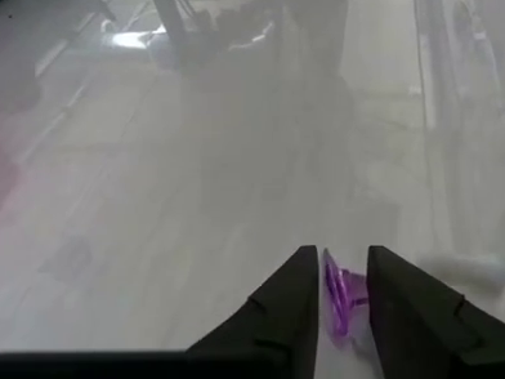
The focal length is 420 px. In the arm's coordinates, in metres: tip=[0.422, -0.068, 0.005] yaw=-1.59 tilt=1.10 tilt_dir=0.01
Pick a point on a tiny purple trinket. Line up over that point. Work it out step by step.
Tiny purple trinket: pixel (342, 303)
Where the gripper would land: (345, 278)
Offset right in the picture ≈ -0.001 m
Offset up in the picture ≈ -0.007 m
Picture right, in the arm's axes = (cos(yaw), sin(yaw)) = (cos(-1.59), sin(-1.59)) = (-0.019, -1.000)
Picture up, in the arm's axes = (-sin(yaw), cos(yaw)) = (1.000, -0.019)
Move = offset right * picture right + offset up * picture up = -0.001 * (-0.019, -1.000) + (-0.007) * (1.000, -0.019) = (-0.007, 0.001) m
Goal = tip + move = (0.422, -0.068) + (-0.007, 0.001) = (0.415, -0.067) m
Distance to move = sqrt((-0.007)^2 + 0.001^2) = 0.007 m
Lined up before moving (within 0.02 m)? 0.007 < 0.02, so yes
